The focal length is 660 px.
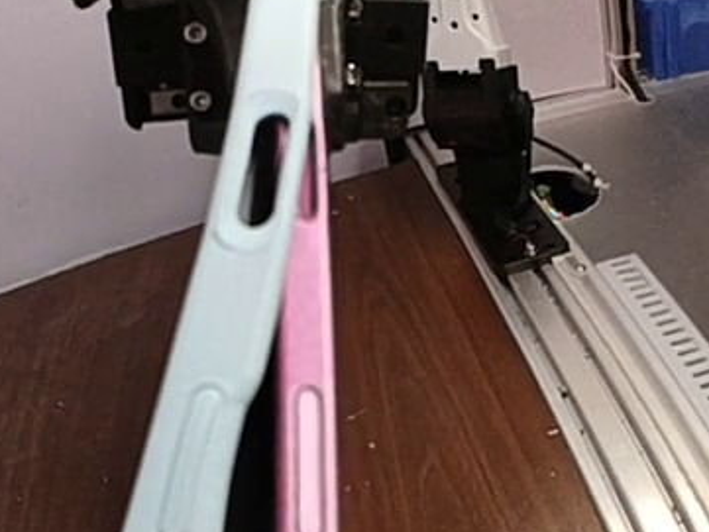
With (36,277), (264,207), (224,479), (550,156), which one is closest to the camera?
(224,479)

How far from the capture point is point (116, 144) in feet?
2.43

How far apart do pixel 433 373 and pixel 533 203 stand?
0.21 metres

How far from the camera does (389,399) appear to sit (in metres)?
0.46

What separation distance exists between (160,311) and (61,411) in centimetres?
14.0

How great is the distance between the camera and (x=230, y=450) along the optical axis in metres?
0.07

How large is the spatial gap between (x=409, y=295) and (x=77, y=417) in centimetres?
30.3

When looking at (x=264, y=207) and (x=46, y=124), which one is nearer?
(x=264, y=207)

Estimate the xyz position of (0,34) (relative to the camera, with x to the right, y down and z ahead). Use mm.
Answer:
(-388, -273, 643)

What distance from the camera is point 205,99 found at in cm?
18.6

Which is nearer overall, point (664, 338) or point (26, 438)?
point (664, 338)

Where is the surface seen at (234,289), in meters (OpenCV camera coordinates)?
(-0.015, 0.003, 0.081)

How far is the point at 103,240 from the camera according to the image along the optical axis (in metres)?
0.80

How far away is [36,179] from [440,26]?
52.3 cm

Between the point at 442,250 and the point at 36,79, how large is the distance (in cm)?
49.3

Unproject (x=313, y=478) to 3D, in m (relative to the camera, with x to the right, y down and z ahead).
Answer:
(-0.005, 0.024, 0.072)

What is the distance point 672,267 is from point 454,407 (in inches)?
8.67

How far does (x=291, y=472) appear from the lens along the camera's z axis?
0.237 feet

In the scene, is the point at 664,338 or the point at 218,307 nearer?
the point at 218,307

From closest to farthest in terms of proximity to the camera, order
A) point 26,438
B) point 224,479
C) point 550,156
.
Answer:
point 224,479
point 26,438
point 550,156

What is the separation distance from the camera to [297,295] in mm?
84

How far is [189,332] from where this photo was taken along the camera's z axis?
78mm

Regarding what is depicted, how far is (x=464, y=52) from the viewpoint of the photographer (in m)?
0.50
